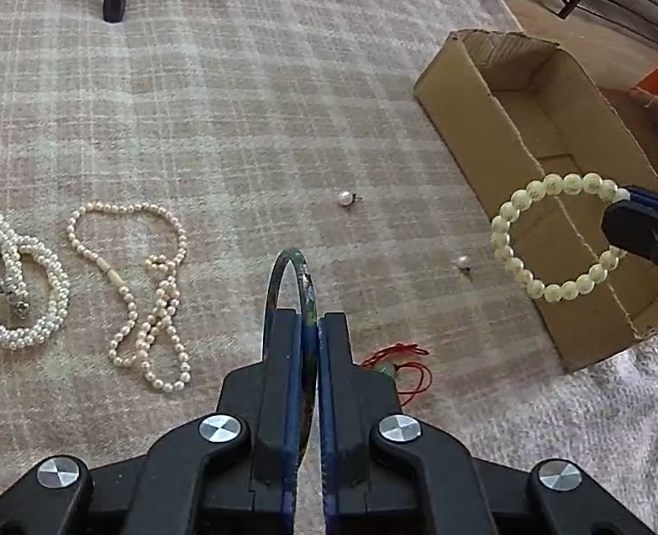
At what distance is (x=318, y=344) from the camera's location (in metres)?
0.117

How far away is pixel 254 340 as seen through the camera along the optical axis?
251 millimetres

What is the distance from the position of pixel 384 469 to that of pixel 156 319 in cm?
17.9

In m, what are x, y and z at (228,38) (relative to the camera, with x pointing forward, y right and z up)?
(0.344, -0.073, 0.165)

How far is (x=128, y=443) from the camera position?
204 mm

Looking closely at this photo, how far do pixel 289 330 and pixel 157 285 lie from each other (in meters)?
0.150

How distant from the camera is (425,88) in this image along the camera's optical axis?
0.379m

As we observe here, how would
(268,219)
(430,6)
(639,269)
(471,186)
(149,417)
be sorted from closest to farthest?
(149,417), (268,219), (471,186), (639,269), (430,6)

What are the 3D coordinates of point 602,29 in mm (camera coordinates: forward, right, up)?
(1833, 1200, 974)

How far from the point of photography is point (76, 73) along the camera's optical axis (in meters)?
0.277

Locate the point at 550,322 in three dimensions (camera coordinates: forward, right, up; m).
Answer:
(0.334, 0.152, -0.042)

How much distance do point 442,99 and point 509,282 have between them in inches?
5.65

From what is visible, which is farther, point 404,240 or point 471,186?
point 471,186

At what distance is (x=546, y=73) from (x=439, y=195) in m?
0.214

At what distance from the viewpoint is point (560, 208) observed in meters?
0.300

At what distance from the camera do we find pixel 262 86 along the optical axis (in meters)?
0.335

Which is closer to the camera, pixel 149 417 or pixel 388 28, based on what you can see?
pixel 149 417

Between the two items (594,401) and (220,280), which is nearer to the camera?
(220,280)

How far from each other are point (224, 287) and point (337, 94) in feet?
0.601

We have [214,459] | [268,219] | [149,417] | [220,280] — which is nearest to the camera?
[214,459]

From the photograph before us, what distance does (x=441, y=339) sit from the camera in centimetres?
29.8

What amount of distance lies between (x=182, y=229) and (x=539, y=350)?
0.240 metres

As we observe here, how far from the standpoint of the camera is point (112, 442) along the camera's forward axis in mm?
201
